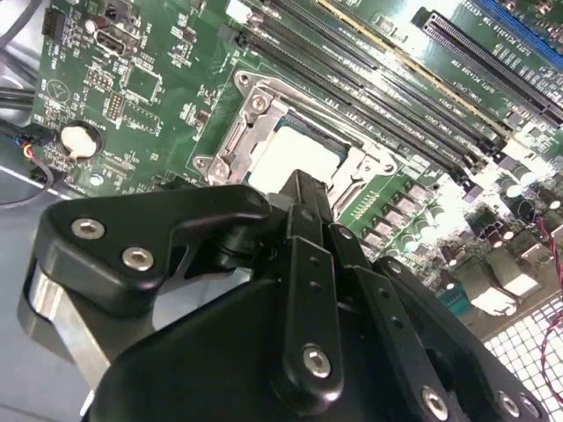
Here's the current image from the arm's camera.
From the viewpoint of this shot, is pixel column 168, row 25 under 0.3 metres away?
yes

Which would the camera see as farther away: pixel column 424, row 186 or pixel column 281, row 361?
pixel column 424, row 186

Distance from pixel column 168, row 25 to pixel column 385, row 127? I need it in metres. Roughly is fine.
0.12

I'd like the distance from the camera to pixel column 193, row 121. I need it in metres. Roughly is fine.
0.20

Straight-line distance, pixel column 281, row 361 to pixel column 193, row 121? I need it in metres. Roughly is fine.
0.16

